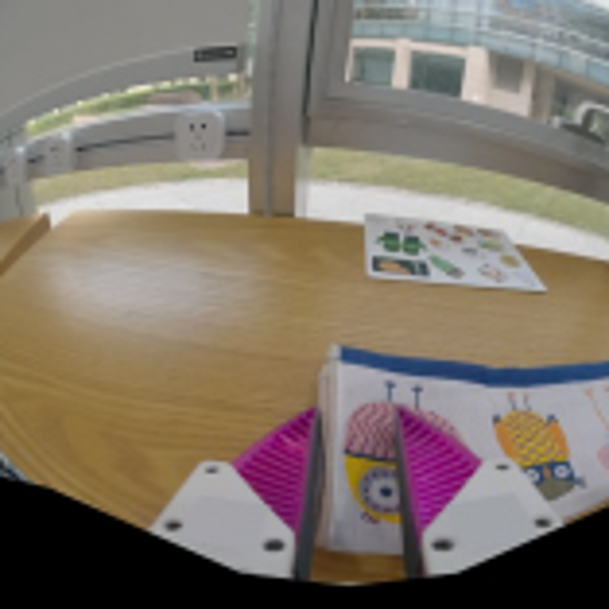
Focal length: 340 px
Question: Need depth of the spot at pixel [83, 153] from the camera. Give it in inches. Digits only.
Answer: 17.2

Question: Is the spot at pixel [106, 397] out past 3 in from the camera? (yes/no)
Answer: yes

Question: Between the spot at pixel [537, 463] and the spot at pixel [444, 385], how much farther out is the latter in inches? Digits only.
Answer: 2.2

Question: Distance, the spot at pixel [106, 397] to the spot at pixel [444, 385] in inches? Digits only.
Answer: 9.5

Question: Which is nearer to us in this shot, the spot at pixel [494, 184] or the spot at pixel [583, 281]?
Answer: spot at pixel [583, 281]

